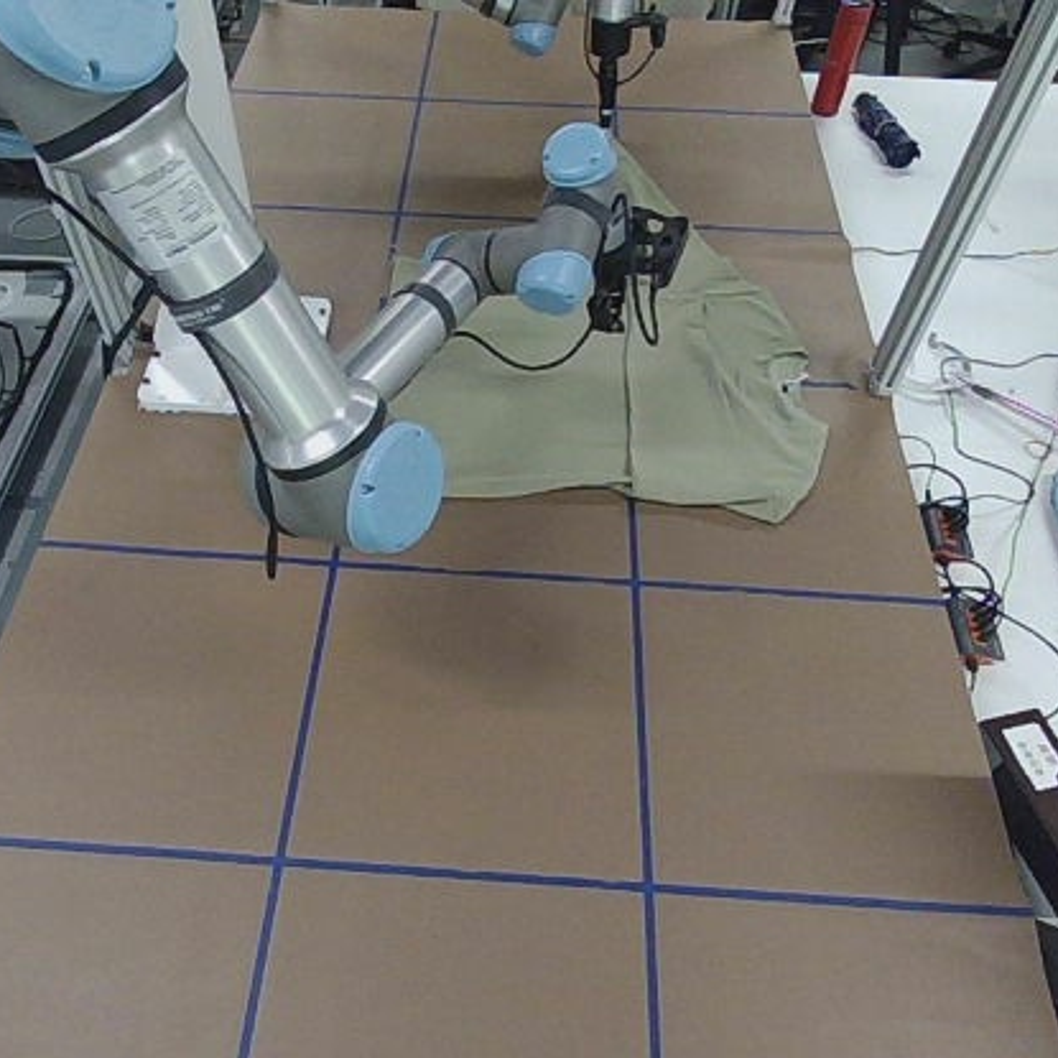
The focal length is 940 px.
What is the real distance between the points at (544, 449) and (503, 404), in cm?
10.5
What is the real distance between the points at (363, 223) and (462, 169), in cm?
24.8
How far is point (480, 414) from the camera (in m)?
1.413
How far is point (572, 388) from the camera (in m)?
1.449
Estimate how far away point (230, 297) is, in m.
0.693
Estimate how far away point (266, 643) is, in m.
1.184
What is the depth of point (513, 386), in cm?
145.1
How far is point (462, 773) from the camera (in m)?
1.083
